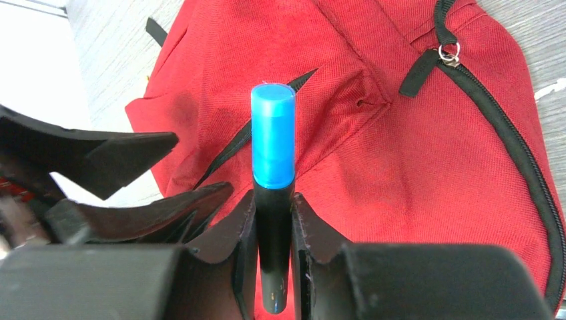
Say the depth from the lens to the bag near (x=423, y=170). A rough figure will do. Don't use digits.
Eighteen centimetres.
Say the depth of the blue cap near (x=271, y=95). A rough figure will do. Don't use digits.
Nine centimetres.
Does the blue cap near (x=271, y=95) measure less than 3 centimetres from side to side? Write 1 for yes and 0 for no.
1
